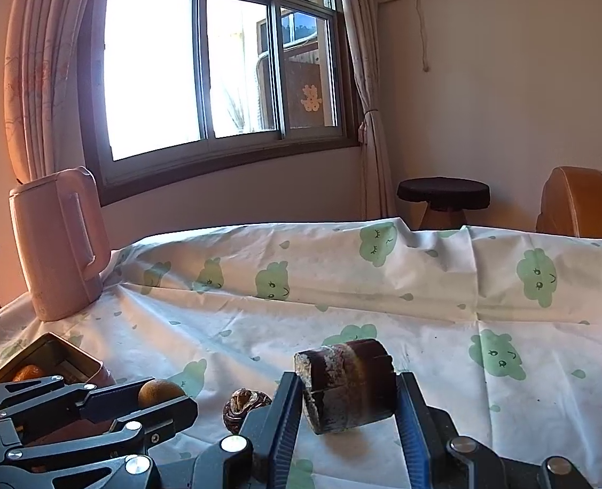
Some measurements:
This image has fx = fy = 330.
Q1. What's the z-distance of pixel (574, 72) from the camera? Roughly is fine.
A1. 138cm

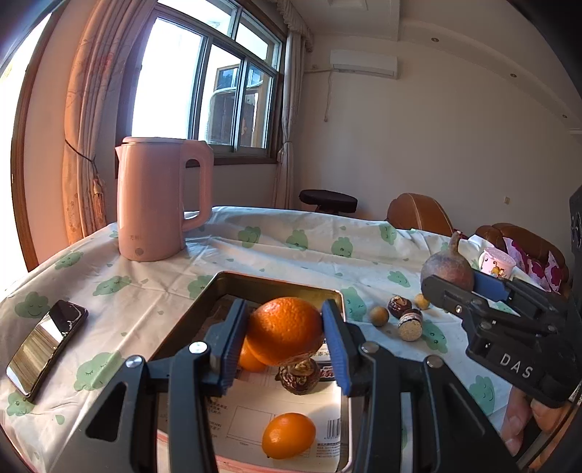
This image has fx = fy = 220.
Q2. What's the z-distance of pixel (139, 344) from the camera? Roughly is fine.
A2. 18cm

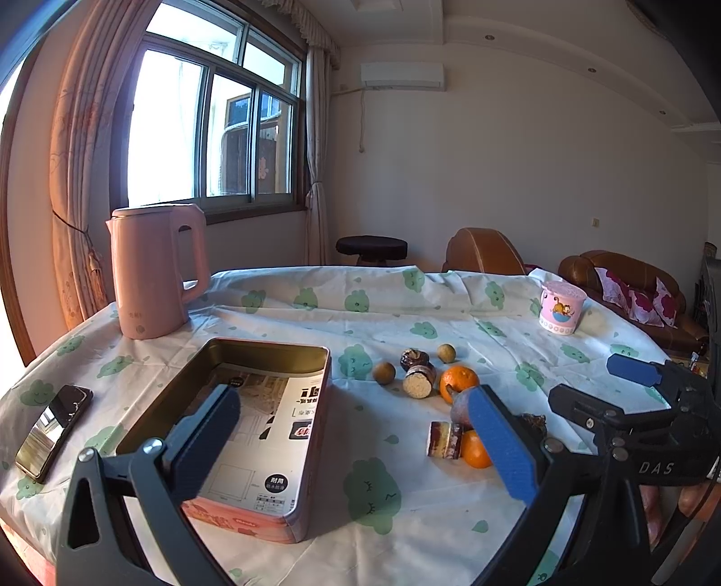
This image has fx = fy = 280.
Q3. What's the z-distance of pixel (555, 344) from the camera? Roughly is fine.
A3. 39cm

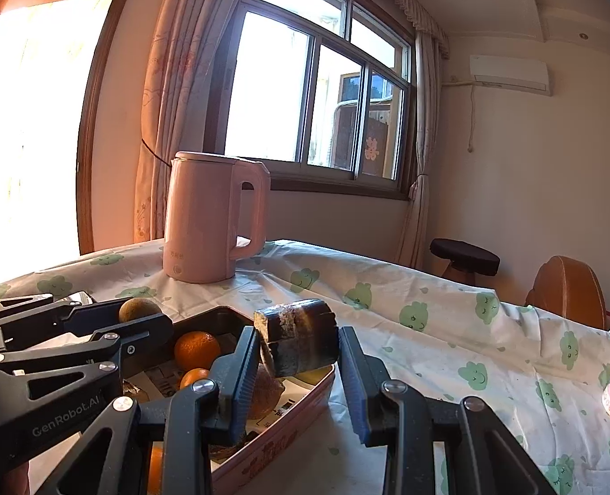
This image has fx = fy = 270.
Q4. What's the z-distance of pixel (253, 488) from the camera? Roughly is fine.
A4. 13cm

